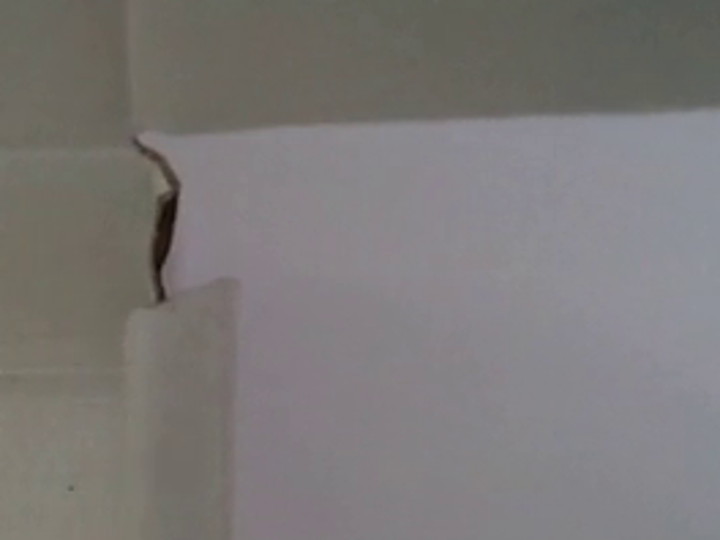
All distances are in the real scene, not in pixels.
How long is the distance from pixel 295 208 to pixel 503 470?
0.064 metres

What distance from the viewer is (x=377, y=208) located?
0.212 m

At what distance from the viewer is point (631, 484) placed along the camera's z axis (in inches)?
7.52

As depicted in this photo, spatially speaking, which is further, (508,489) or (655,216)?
(655,216)

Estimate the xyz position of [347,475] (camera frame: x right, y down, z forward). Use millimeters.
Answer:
(-2, 36, 189)

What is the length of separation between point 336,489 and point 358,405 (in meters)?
0.016

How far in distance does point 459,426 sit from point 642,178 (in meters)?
0.062

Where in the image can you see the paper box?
(181,527)

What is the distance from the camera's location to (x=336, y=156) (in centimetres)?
21.7

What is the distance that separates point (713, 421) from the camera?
19.6 centimetres

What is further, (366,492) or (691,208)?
(691,208)

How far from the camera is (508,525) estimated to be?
187 mm

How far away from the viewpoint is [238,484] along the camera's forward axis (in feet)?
0.614

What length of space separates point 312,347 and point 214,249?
27 mm

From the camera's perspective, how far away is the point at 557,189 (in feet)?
0.707

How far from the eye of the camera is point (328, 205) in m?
0.212

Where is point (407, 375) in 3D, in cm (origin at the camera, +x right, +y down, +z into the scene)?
(0.8, 1.9, 19.8)
